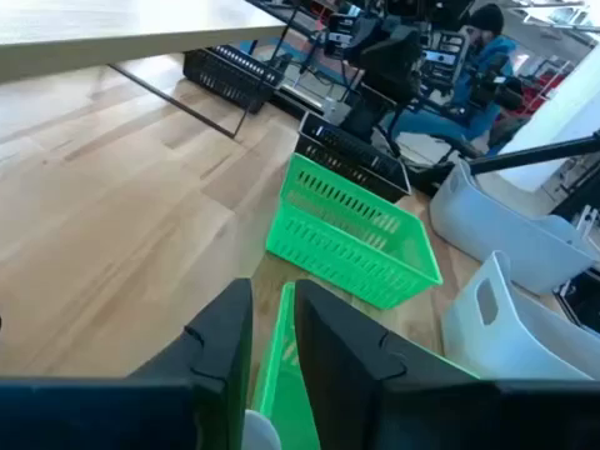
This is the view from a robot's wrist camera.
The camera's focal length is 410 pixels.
the on-screen vertical direction for getting the green basket located at (x=388, y=258) to the black basket located at (x=319, y=141) is up
The black basket located at (x=319, y=141) is placed, relative to the white bin located at (x=544, y=245), to the left in this shot.
The side of the image the white bin located at (x=544, y=245) must move toward to reach the green basket located at (x=388, y=258) is the left.
Relative to the black basket located at (x=319, y=141), the green basket located at (x=388, y=258) in camera depth is closer.
